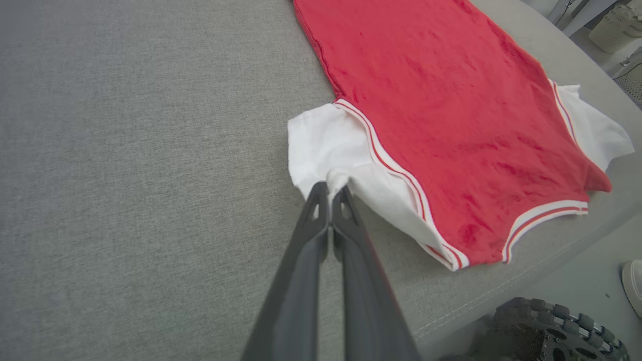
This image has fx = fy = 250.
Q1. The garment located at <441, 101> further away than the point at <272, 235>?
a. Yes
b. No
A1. a.

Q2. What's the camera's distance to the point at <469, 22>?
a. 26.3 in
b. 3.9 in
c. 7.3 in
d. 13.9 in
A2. d.

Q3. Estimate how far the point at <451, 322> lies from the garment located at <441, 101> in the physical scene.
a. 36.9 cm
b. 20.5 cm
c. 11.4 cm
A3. b.

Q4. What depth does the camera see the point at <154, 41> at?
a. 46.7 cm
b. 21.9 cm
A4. b.

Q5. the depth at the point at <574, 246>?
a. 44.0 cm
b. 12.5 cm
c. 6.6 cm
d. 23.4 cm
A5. d.

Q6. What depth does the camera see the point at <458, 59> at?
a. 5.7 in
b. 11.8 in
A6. b.

